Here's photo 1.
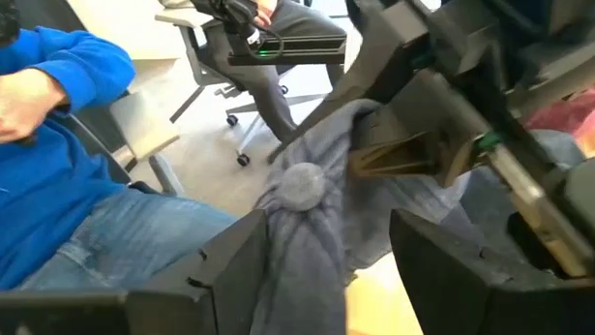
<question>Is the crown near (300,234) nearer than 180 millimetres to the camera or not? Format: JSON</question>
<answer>{"value": true}</answer>
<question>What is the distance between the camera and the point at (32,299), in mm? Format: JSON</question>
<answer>{"value_mm": 34}</answer>
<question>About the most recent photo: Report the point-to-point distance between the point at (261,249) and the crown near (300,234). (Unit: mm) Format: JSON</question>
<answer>{"value_mm": 15}</answer>
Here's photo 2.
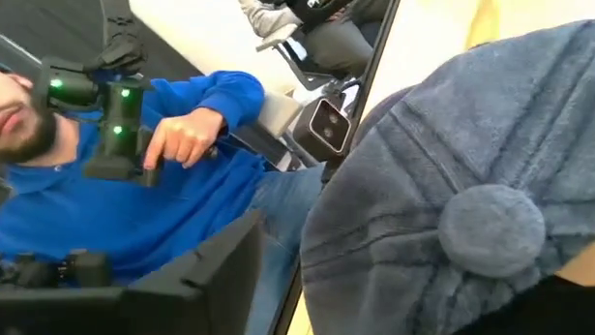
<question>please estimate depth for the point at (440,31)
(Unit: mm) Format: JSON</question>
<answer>{"value_mm": 324}</answer>
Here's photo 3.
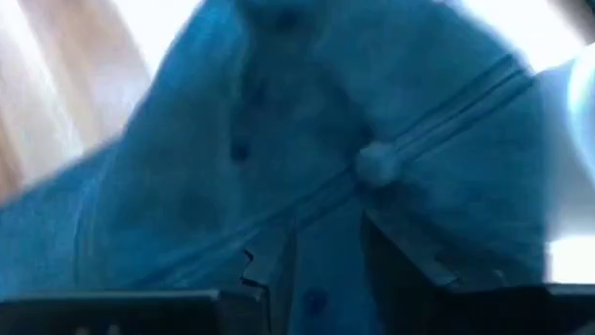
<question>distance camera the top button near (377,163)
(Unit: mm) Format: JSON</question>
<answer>{"value_mm": 113}</answer>
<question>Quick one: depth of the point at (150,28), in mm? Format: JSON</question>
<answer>{"value_mm": 183}</answer>
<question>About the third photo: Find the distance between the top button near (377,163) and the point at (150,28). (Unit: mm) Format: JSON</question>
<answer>{"value_mm": 157}</answer>
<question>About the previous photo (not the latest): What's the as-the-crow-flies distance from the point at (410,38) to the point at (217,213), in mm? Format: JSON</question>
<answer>{"value_mm": 513}</answer>
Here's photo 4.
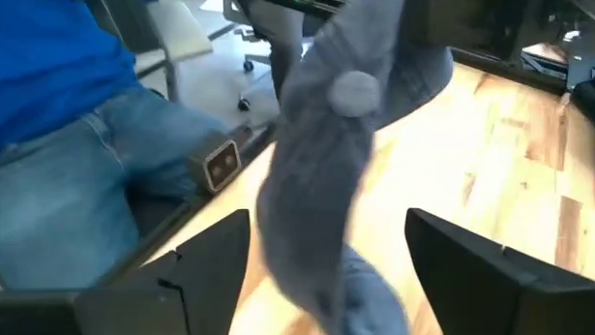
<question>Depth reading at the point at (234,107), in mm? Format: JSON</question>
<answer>{"value_mm": 1695}</answer>
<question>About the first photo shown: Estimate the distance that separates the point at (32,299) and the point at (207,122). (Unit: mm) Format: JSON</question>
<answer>{"value_mm": 2029}</answer>
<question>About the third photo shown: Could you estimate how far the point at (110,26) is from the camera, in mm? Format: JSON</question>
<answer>{"value_mm": 179}</answer>
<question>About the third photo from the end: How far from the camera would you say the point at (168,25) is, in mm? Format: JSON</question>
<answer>{"value_mm": 1976}</answer>
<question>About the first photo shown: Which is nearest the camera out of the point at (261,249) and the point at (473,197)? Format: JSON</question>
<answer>{"value": "point at (261,249)"}</answer>
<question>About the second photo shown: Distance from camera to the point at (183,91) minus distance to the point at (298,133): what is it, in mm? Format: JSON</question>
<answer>{"value_mm": 447}</answer>
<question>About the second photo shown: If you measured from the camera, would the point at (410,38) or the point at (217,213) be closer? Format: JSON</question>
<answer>{"value": "point at (410,38)"}</answer>
